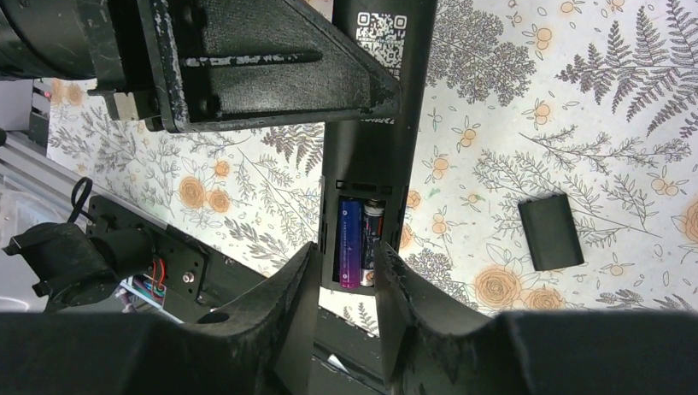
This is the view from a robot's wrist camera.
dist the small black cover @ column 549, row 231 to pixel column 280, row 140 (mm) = 273
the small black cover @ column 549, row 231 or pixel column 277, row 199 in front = small black cover @ column 549, row 231
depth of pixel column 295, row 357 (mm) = 84
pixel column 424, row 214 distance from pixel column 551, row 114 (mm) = 138
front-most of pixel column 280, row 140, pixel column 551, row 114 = pixel column 551, row 114
